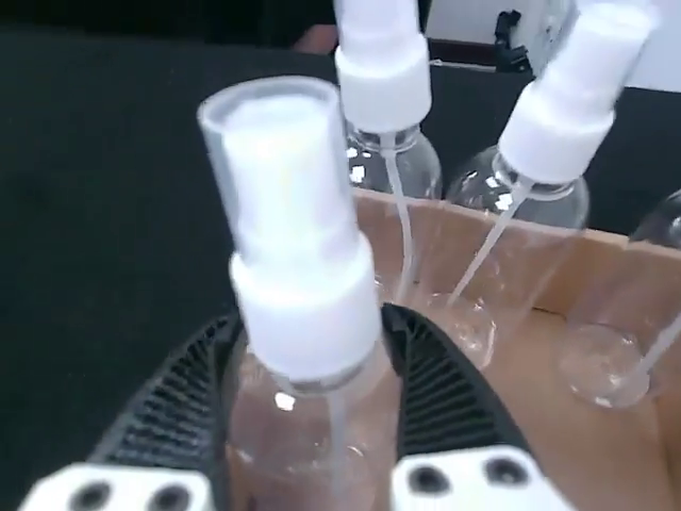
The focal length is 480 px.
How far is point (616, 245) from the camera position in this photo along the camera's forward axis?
0.597 ft

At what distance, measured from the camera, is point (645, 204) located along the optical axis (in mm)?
267

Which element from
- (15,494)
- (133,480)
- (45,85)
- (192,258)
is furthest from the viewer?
(45,85)

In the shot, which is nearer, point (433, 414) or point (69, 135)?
point (433, 414)

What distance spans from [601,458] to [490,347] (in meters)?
0.055

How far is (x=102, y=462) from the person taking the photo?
8.0 centimetres

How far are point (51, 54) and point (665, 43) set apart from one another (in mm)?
809

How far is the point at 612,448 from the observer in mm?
182

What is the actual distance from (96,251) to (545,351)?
0.202m

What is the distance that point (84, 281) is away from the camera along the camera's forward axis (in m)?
0.210

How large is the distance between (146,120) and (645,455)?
28.4 cm

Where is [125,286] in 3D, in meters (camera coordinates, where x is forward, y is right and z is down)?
(0.210, -0.091, 0.016)

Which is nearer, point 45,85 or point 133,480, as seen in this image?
point 133,480

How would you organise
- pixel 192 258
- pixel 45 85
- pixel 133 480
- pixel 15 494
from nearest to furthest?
pixel 133 480, pixel 15 494, pixel 192 258, pixel 45 85

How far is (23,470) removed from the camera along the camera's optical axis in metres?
0.166

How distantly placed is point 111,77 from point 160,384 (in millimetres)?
263

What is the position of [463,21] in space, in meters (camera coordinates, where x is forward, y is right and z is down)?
(1.432, 0.380, -0.673)

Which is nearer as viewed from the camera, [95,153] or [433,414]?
[433,414]

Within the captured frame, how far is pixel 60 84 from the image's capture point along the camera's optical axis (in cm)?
29.3

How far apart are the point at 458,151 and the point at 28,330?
233 millimetres

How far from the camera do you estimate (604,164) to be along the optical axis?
0.940 feet

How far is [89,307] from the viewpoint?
0.204 metres

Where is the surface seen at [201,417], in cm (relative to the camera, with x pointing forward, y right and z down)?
(9.0, -2.5, 3.1)
